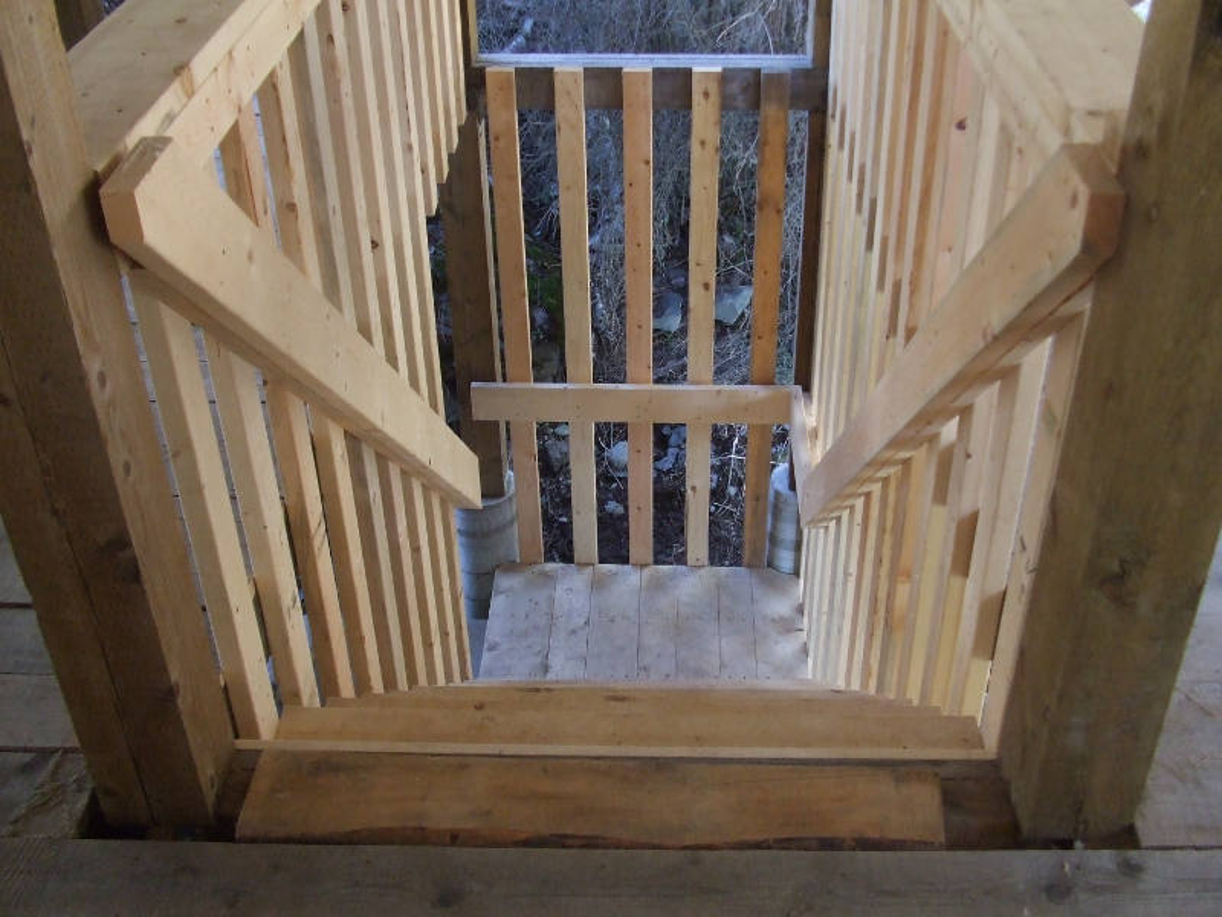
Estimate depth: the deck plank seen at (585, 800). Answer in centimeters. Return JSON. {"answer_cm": 228}
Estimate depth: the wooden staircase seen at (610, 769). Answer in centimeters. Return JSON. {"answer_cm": 233}
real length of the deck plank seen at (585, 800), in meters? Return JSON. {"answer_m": 0.92}
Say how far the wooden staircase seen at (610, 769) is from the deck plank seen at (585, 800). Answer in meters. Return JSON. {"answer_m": 0.07}
